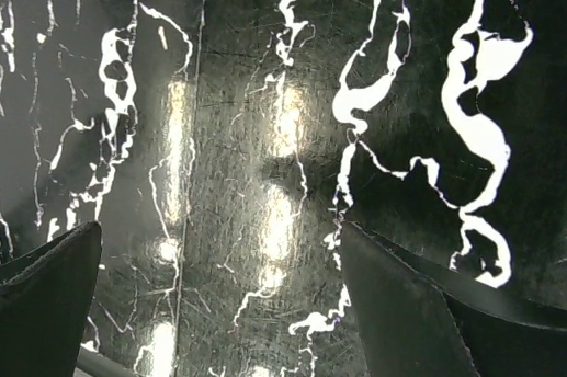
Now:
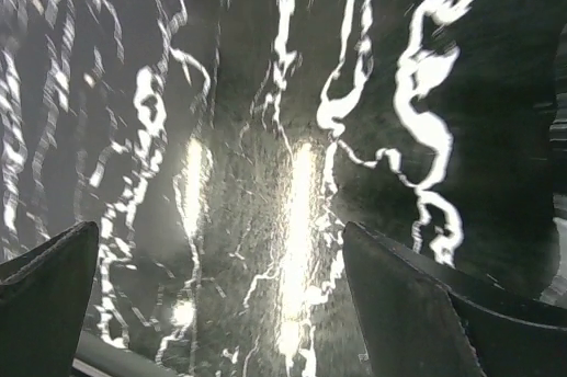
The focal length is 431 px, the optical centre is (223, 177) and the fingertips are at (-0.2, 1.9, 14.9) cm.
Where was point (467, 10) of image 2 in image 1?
out of view
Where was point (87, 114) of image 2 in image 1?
[38, 80]
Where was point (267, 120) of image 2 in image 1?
[266, 106]
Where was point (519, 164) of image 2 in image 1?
out of view
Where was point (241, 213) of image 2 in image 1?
[231, 218]
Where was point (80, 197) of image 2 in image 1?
[39, 182]
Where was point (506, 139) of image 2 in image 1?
out of view
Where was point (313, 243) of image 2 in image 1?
[319, 264]
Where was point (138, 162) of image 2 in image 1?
[106, 147]
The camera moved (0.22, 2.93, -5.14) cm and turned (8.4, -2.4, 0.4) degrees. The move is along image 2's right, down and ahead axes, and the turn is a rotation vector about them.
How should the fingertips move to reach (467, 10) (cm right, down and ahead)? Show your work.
Match in image 1: out of view, so can't triangulate
Depth by eye ≈ 18.9 cm
Right of the camera ≈ 10.9 cm
Down from the camera ≈ -7.5 cm
Offset = (right, down, depth) − fingertips = (10.9, -7.5, 18.9) − (-0.2, 1.9, 14.9) = (11.1, -9.4, 4.0) cm
Would closing now pinch that exact spot? no
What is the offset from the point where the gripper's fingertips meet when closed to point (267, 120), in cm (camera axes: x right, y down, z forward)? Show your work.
Match in image 1: (266, 106)
Lens distortion: small
With the camera's turn undone = (266, 106) rotated by (-8.4, 2.4, -0.4) degrees = (283, 169)
Disparity in y = 169 − 120 = 49 px
Pixels from centre = 169 − 177 = -8 px
Depth = (focal length × move down − pixels from centre × move ahead) / disparity = (431 × 2.93 − (-8) × (-5.14)) / 49 = (1262.83 − 41.12) / 49 = 1221.71 / 49 = 24.9 cm
Right of the camera = (x − centre x) × depth / focal length = (267 − 223) × 24.9 / 431 = 2.5 cm
Down from the camera = (y − centre y) × depth / focal length = (120 − 177) × 24.9 / 431 = -3.3 cm
Offset = (right, down, depth) − fingertips = (2.5, -3.3, 24.9) − (-0.2, 1.9, 14.9) = (2.7, -5.2, 10.0) cm
Would closing now pinch that exact spot? no
